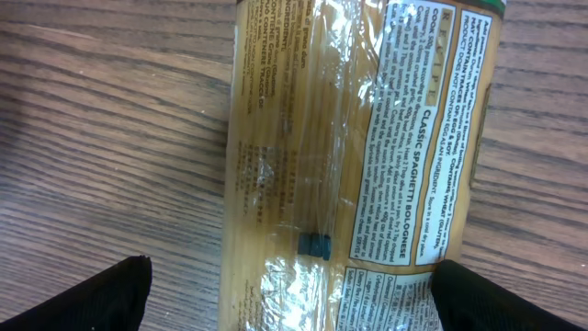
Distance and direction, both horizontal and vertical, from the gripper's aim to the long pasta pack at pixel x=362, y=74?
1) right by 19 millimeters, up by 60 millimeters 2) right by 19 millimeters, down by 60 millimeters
1) right by 19 millimeters, up by 60 millimeters
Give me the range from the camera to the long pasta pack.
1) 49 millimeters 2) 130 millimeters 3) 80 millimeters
3) 80 millimeters
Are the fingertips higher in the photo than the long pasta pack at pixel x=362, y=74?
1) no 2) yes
1) no
